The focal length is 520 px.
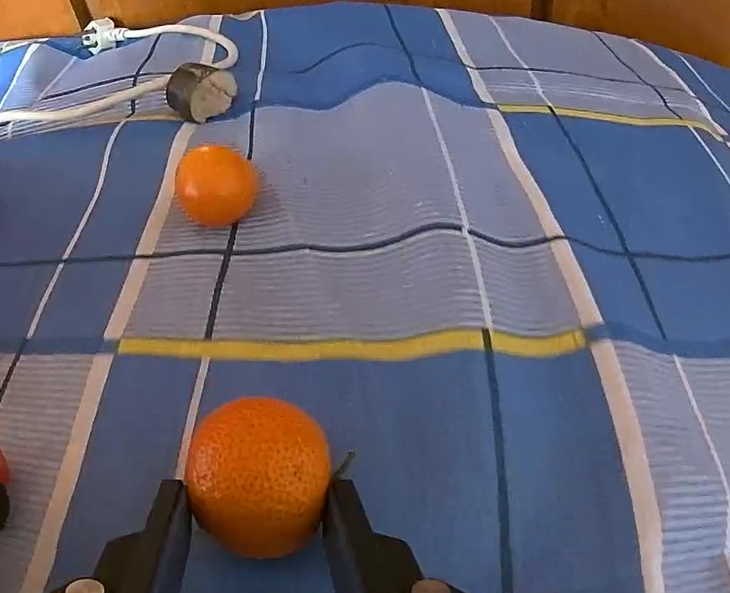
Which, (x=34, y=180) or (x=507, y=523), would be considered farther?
(x=34, y=180)

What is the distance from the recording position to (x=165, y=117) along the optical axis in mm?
260

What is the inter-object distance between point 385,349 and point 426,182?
3.21 inches

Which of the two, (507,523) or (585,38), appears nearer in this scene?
(507,523)

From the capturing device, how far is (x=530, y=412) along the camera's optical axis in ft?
0.483

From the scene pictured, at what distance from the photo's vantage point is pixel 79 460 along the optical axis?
5.33 inches

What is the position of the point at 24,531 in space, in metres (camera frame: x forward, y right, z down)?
(0.117, -0.100, 0.070)

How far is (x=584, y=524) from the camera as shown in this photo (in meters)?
0.123

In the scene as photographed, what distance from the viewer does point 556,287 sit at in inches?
7.10

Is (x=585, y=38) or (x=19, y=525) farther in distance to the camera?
(x=585, y=38)

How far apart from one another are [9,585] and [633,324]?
0.224 metres

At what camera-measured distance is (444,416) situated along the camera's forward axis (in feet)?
0.483

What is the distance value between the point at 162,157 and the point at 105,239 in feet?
0.188

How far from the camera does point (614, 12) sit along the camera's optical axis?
0.370m

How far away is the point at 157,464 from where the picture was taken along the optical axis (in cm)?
13.6

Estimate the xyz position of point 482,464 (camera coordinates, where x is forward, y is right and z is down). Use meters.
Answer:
(0.137, 0.034, 0.046)

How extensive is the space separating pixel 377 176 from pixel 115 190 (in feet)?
0.408
